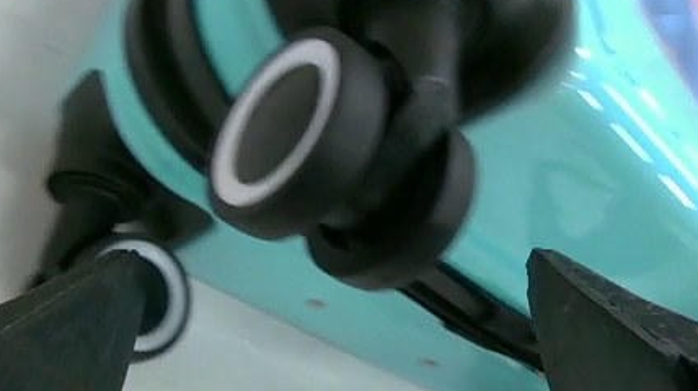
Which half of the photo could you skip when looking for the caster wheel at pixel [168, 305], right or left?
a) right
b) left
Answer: a
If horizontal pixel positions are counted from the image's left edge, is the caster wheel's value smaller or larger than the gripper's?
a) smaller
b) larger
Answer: a
